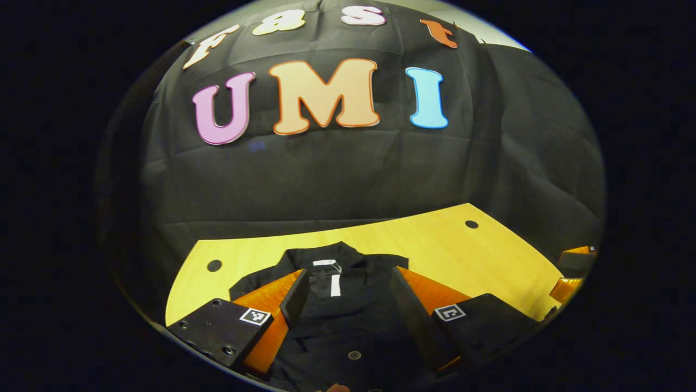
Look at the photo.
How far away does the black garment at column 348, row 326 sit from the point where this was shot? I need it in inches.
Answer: 8.4
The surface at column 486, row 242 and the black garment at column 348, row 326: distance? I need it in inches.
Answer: 17.7
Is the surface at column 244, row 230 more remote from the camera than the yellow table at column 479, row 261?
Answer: Yes.
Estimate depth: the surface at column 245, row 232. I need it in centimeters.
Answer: 60.5
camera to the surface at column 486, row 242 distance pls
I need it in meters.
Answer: 0.371
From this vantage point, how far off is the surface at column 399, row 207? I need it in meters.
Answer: 0.646
